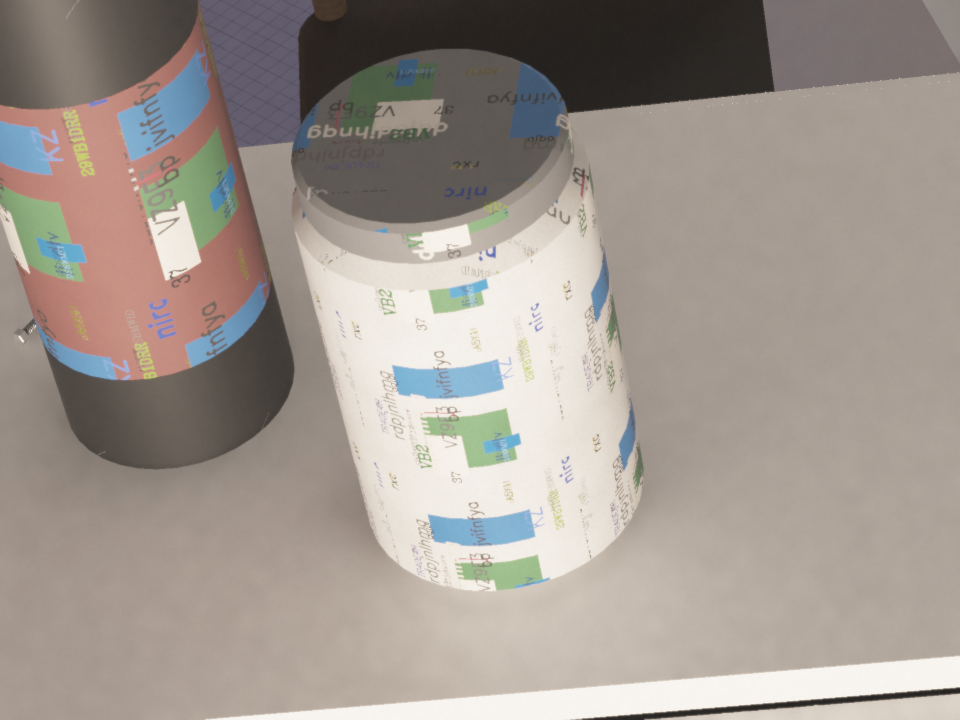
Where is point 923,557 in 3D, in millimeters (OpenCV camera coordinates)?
(131, 59, 1063)

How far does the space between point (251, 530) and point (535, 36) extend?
190.5 cm

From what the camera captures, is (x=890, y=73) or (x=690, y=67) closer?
(x=890, y=73)

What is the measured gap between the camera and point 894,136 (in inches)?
47.30

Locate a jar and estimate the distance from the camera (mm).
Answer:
[468, 317], 996 mm

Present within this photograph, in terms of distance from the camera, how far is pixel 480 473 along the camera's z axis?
3.404ft

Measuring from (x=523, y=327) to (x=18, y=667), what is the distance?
20.1 centimetres

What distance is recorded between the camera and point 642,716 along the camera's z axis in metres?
1.245

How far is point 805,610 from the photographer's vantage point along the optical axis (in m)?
1.055

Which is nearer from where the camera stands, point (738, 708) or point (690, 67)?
point (738, 708)

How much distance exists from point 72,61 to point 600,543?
0.213 metres

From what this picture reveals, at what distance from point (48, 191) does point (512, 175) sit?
15.6cm

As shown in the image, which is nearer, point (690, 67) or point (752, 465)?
point (752, 465)

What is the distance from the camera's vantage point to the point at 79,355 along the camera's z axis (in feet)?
3.654

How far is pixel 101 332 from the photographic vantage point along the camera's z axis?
1.101 m

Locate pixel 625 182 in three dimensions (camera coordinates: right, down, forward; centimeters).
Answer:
(4.9, -6.0, 120.6)

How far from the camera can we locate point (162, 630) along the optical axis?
1090mm

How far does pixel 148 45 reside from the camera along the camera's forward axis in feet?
3.402
